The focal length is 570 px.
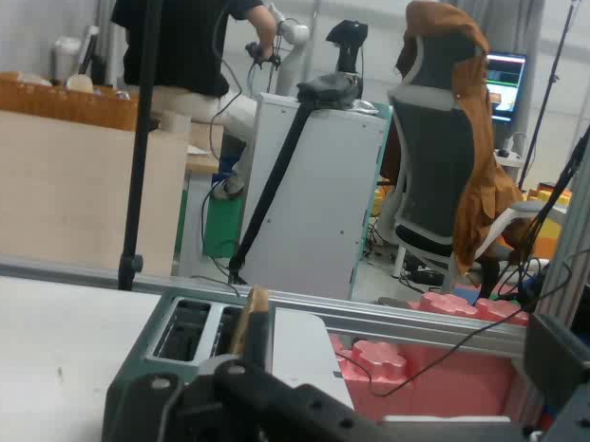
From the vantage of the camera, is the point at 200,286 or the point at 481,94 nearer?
the point at 200,286

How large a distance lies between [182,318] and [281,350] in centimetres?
29.5

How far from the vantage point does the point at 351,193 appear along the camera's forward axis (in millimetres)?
1334

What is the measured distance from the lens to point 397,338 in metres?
1.204

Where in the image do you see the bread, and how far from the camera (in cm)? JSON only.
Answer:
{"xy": [258, 300], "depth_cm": 51.5}

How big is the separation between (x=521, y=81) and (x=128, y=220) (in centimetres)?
358.0

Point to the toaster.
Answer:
[199, 341]

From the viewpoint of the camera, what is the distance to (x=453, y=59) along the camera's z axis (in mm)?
1696

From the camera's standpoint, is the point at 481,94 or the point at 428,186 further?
the point at 428,186

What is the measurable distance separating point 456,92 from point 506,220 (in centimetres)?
41.6

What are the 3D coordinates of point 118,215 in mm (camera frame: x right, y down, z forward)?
(-353, -10, 1157)

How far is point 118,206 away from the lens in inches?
45.38

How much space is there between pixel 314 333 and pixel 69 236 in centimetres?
54.5

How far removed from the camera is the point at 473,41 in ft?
5.376

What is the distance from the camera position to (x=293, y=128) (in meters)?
1.264

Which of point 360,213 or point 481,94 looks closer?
point 360,213

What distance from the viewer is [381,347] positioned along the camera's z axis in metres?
1.384

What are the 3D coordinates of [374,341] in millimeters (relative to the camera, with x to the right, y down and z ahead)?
(194, 295, 1398)

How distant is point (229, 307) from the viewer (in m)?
0.607
